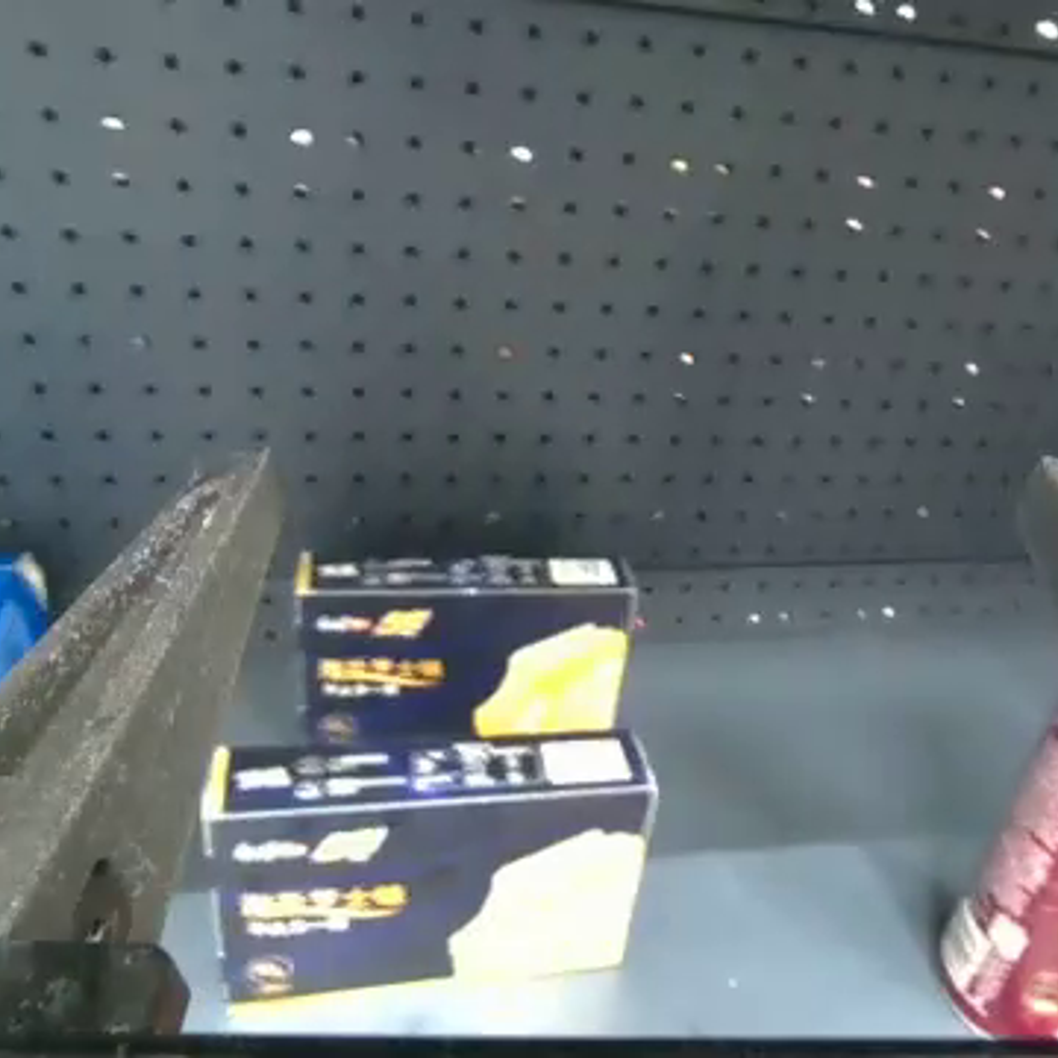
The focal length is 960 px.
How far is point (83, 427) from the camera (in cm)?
51.0
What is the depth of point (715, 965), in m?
0.453
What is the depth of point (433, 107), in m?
0.465
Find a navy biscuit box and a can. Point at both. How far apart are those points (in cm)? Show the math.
Navy biscuit box: pixel (421, 862), depth ≈ 39.0 cm
Can: pixel (1056, 927), depth ≈ 40.0 cm
Gap across the image ≈ 26.7 cm
Depth gap = 40.0 - 39.0 = 1.0 cm
Straight-line distance = √(gap across the image² + depth gap²) = √(26.7² + 1.0²) = 26.7 cm
